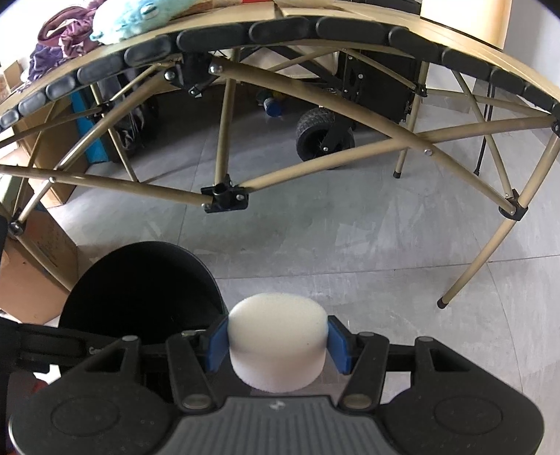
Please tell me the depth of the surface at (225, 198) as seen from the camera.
Around 0.285 metres

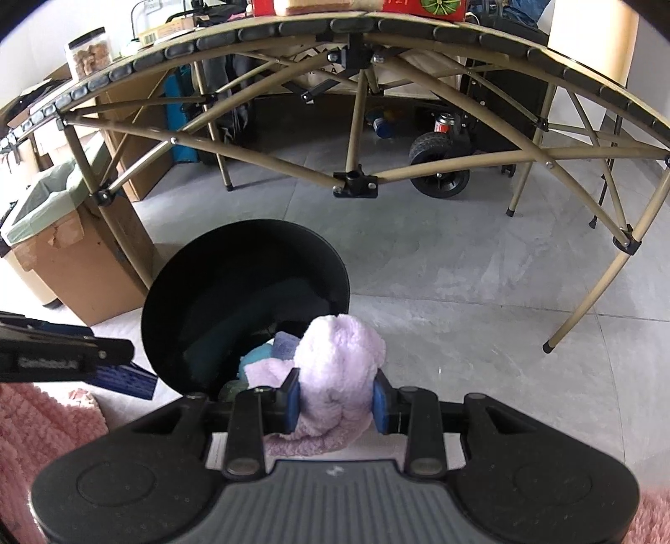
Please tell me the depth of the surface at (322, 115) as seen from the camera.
Around 1.168 metres

